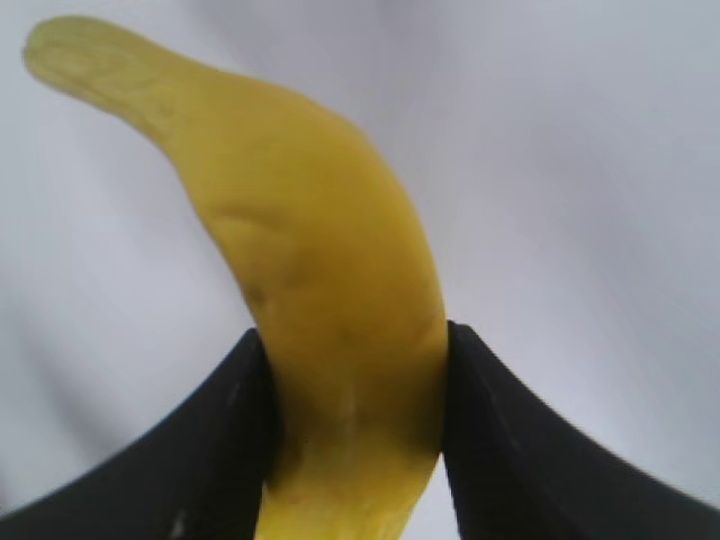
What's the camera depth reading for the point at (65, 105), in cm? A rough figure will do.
19 cm
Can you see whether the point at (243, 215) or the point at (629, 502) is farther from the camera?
the point at (243, 215)
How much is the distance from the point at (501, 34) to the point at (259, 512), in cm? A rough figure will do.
14 cm
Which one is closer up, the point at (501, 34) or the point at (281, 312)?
the point at (281, 312)
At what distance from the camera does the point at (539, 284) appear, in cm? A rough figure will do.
18 cm
